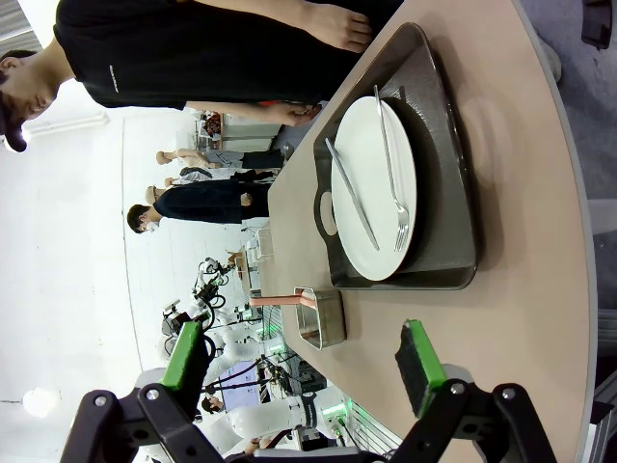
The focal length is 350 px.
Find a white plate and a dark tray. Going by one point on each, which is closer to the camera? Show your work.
White plate: pixel (359, 144), depth ≈ 51.2 cm
Dark tray: pixel (440, 260), depth ≈ 37.6 cm
Comparison: 37.6 < 51.2
Closer: dark tray
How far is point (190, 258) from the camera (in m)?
4.41
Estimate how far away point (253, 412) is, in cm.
101.6
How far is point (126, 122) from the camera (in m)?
4.09
